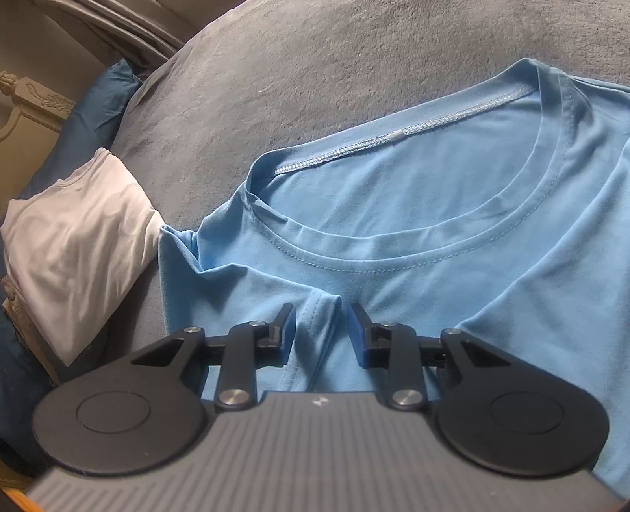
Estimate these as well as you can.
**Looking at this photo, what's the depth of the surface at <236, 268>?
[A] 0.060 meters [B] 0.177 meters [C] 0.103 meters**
B

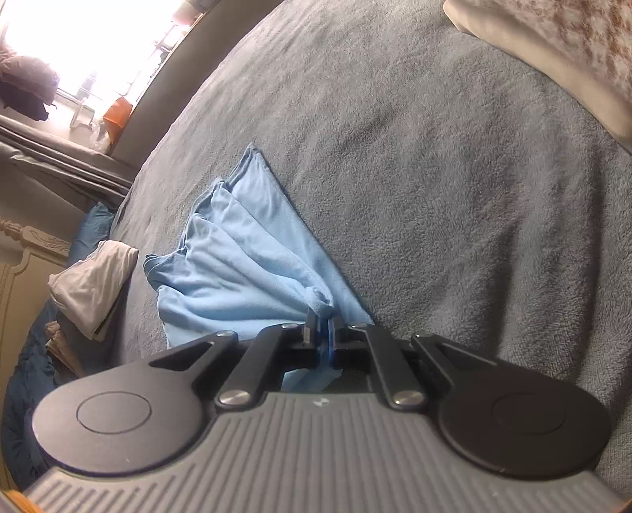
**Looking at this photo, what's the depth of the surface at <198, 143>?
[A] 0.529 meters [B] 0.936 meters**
A

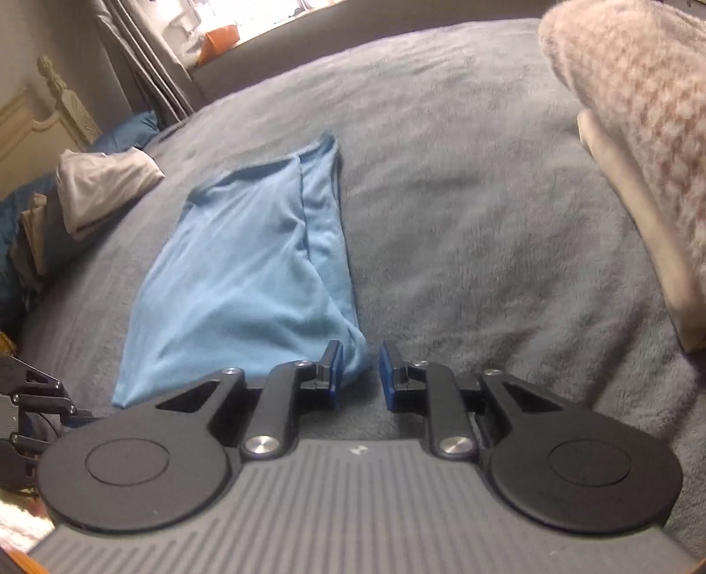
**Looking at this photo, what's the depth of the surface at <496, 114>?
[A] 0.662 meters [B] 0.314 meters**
B

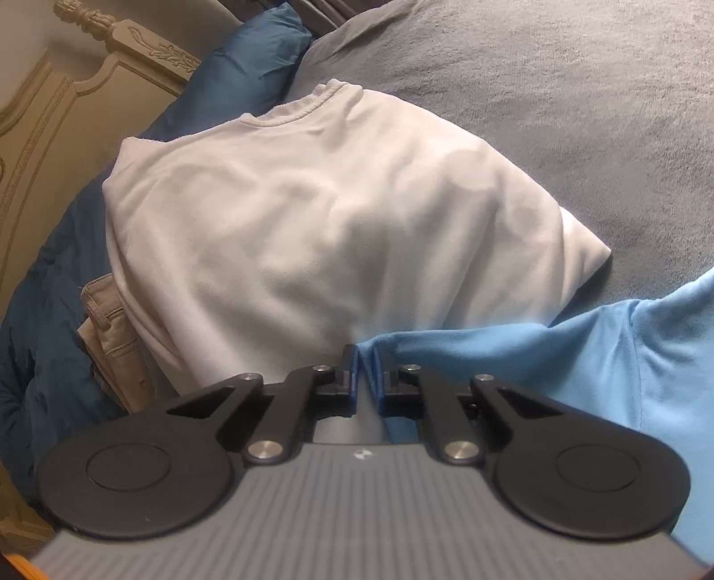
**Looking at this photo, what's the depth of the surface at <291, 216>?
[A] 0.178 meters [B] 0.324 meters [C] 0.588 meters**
A

